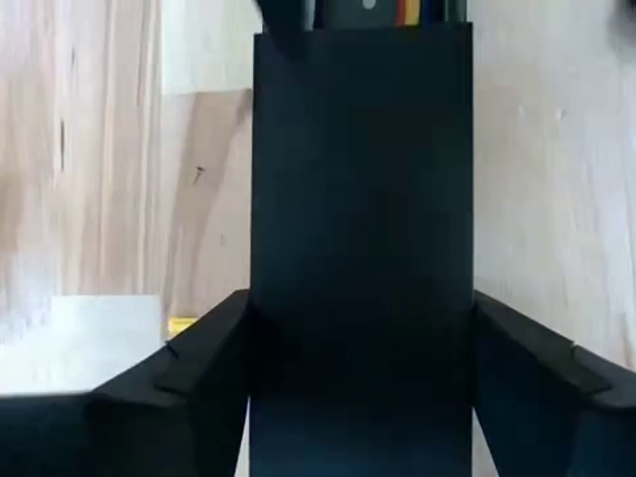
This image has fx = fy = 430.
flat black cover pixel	(363,239)
